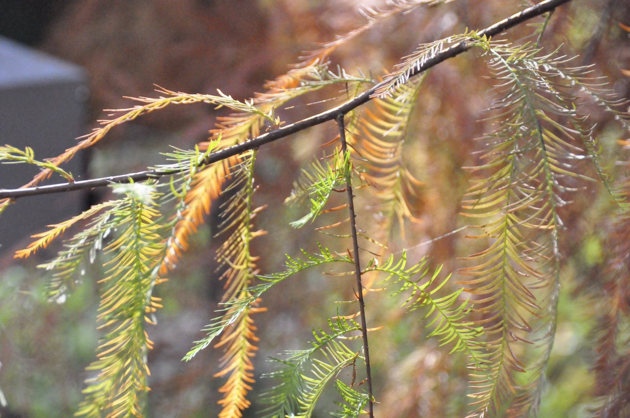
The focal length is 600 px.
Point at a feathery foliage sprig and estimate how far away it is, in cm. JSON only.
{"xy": [388, 155], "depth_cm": 28.7}
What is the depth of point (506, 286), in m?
0.191
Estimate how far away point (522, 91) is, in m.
0.189
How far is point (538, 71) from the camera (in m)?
0.195
